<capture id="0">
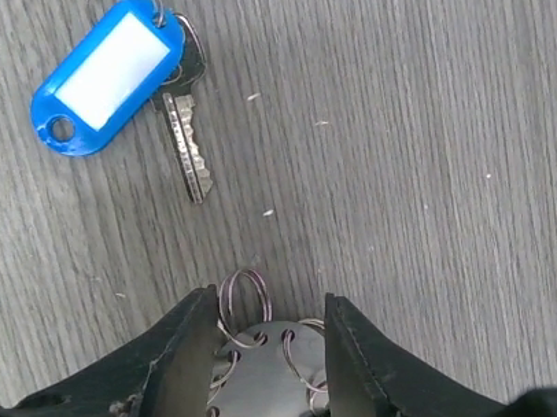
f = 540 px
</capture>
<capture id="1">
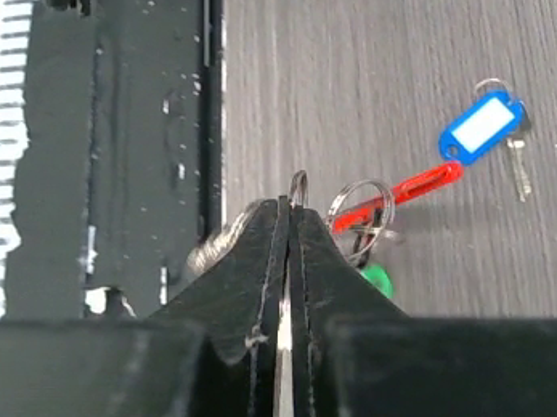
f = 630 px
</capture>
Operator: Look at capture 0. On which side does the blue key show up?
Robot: left
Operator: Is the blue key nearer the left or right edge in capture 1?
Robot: right
